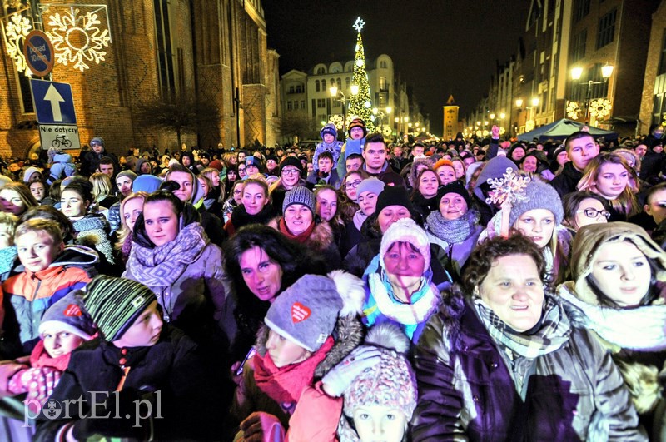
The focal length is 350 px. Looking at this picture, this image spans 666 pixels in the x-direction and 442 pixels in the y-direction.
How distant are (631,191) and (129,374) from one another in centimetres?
530

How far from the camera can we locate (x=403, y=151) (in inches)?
627

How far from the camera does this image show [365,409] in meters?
1.73

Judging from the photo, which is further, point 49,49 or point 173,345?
point 49,49

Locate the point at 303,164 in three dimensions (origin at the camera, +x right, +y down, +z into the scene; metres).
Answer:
(-0.91, -1.74, 10.76)

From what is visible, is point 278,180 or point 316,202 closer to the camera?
point 316,202

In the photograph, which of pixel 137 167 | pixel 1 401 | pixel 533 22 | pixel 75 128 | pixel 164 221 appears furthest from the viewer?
pixel 533 22

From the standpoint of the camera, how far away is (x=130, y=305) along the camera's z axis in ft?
6.21

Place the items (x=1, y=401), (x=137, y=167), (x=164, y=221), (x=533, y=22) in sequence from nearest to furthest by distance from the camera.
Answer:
(x=1, y=401), (x=164, y=221), (x=137, y=167), (x=533, y=22)

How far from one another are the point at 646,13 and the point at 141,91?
112ft

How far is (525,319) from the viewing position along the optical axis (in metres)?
1.74

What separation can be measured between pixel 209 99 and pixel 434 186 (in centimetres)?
2896

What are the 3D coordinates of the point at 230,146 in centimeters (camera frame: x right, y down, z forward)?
(-905, -652, 3091)

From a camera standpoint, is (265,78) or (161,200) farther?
(265,78)

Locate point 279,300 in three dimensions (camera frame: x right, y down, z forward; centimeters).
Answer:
(-31, 46, 202)

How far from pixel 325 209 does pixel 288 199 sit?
69cm

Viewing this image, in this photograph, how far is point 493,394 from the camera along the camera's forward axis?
1.71 m

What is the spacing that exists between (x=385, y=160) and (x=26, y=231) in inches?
186

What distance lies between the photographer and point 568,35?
117 ft

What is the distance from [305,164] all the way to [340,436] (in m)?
9.22

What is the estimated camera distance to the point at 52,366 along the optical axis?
209 cm

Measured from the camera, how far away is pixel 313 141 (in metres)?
48.1

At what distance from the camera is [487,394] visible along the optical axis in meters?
1.72
